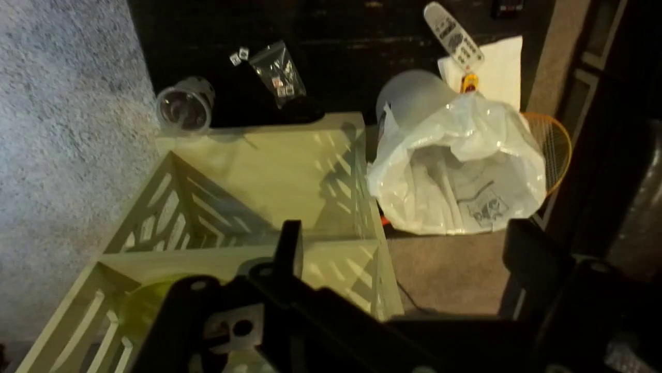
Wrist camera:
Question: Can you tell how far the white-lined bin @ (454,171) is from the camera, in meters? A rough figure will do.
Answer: about 0.62 meters

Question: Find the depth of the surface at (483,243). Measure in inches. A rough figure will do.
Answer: about 53 inches

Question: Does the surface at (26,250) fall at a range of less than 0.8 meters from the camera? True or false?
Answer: false

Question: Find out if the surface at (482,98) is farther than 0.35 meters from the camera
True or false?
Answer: true

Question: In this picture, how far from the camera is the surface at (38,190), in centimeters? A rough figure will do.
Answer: about 134 centimeters

